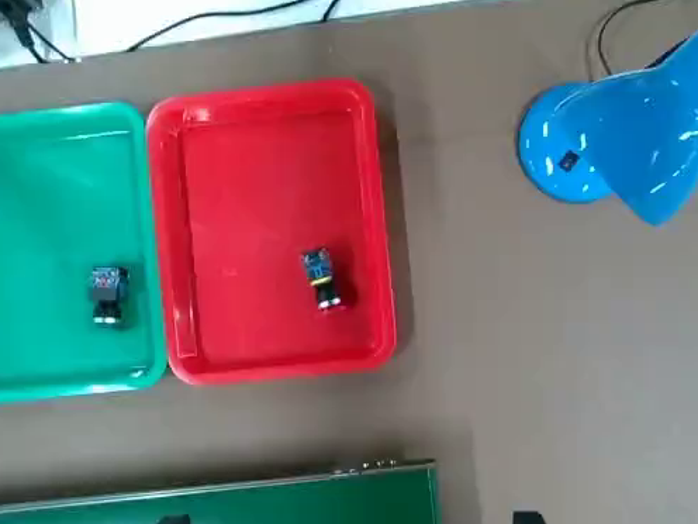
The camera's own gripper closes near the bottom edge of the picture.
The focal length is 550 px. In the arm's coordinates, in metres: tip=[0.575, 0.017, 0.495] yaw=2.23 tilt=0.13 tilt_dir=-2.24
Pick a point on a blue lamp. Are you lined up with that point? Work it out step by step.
Blue lamp: at (631, 135)
Spot straight below the gripper: (395, 376)
Error right in the picture ~ 0.154 m
Error up in the picture ~ 0.174 m
Picture right, in the arm's axes = (cos(yaw), sin(yaw)) = (cos(2.23), sin(2.23)) = (-0.612, 0.790)
Picture up, in the arm's axes = (-sin(yaw), cos(yaw)) = (-0.790, -0.612)
Move = error right * picture right + error up * picture up = 0.154 * (-0.612, 0.790) + 0.174 * (-0.790, -0.612) = (-0.232, 0.015) m
Goal = tip + move = (0.575, 0.017) + (-0.232, 0.015) = (0.343, 0.032) m
Length of the move = sqrt((-0.232)**2 + 0.015**2) = 0.232 m
Lined up (within 0.02 m)? 0.232 >= 0.02, so no
